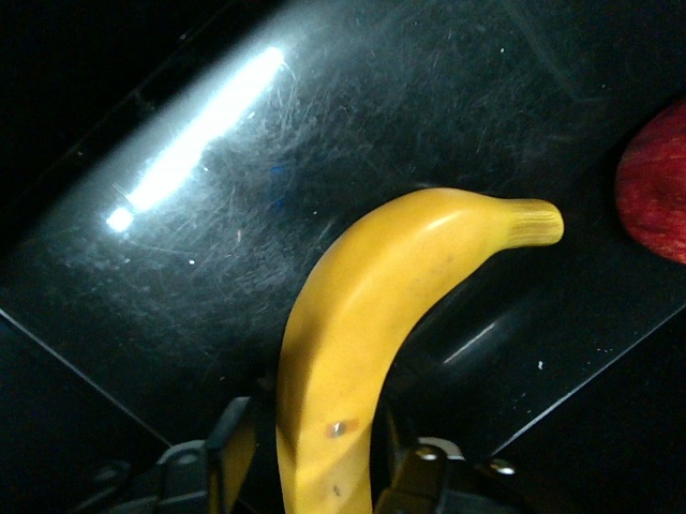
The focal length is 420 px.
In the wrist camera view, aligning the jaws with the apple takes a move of 0.120 meters to the right and 0.096 meters up.
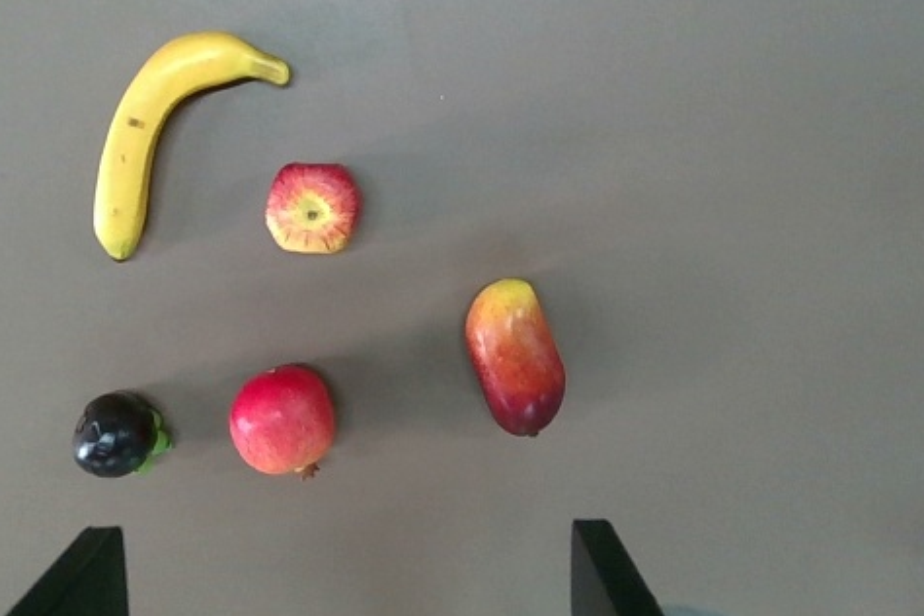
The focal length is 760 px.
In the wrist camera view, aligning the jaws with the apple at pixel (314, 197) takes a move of 0.049 meters to the left and 0.069 meters up.
